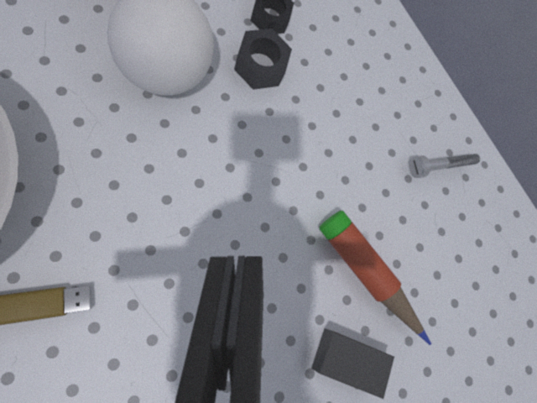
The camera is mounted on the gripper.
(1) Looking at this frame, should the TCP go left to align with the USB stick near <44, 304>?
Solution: Yes.
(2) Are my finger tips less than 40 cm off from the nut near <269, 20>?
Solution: Yes.
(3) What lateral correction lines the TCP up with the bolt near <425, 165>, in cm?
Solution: 11.2 to the right
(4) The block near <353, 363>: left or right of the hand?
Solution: right
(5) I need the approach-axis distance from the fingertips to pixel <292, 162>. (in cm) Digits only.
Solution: 14.6
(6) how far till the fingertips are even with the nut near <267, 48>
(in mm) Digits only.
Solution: 188
